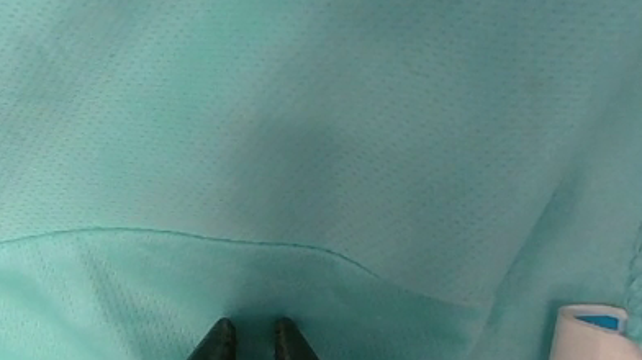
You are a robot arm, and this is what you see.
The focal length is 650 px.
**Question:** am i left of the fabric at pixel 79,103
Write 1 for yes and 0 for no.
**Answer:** 0

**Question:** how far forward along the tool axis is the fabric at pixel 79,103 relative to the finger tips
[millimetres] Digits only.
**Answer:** 28

